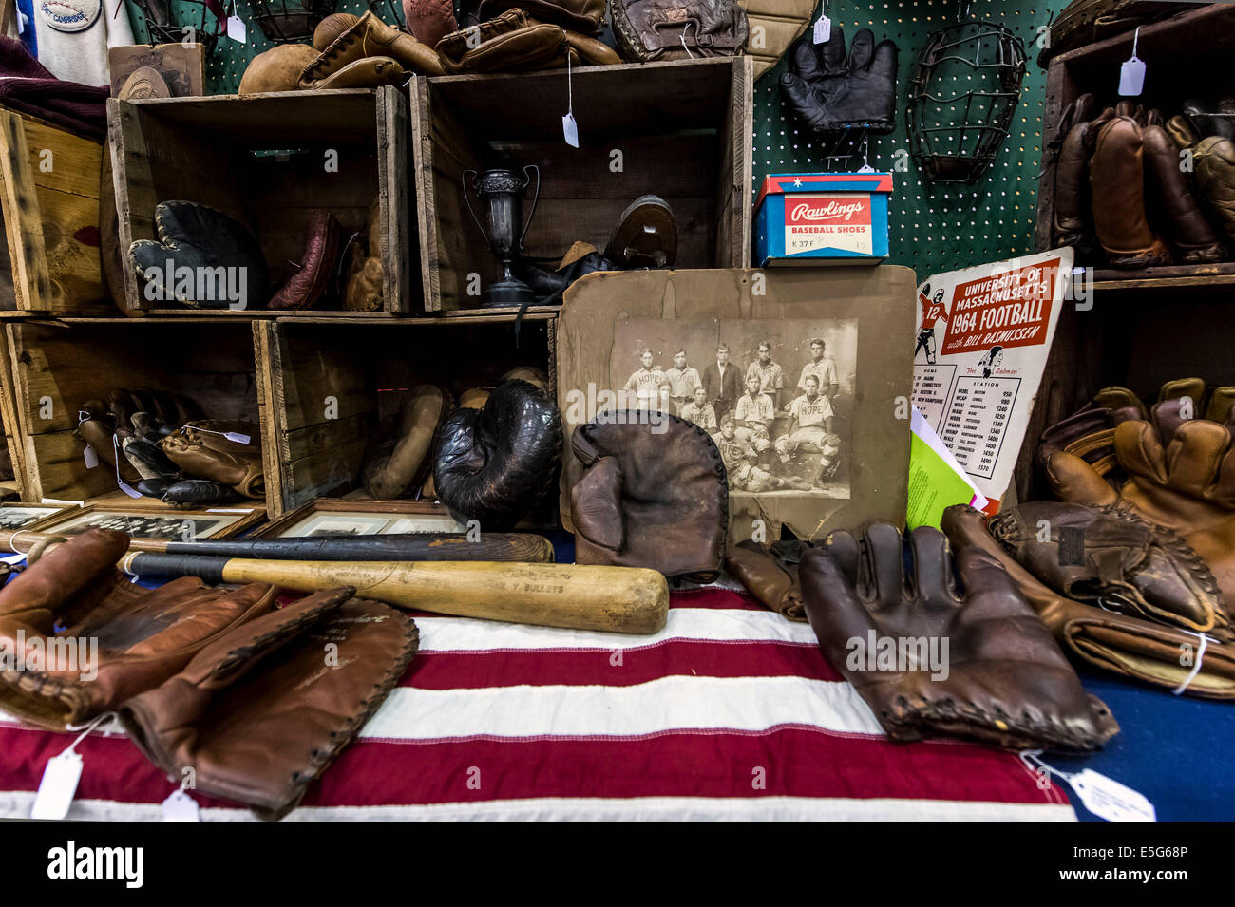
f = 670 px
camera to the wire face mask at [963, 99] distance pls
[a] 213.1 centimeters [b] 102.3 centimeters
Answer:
b
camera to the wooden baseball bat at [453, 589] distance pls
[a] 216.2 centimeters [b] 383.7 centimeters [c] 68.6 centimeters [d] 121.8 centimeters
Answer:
c
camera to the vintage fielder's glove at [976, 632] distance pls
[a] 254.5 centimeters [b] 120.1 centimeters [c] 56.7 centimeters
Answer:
c
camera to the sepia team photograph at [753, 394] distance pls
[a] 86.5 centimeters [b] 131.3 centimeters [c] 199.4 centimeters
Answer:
a
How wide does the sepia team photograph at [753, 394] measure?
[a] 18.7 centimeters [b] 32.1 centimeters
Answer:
b
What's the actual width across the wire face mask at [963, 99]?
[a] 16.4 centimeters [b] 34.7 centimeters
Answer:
a
